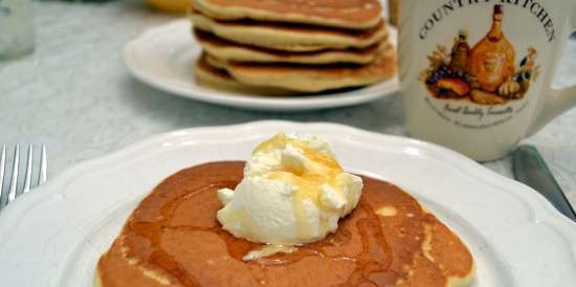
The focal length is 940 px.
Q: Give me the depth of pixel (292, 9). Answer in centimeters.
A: 56.4
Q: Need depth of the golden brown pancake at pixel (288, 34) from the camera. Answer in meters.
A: 0.555
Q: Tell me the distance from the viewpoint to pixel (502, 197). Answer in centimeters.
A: 46.3
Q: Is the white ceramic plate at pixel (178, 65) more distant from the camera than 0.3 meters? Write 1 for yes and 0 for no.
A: 1
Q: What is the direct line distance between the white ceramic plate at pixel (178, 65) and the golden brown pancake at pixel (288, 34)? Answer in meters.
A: 0.108
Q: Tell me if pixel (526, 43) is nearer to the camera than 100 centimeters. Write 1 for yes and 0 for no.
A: 1
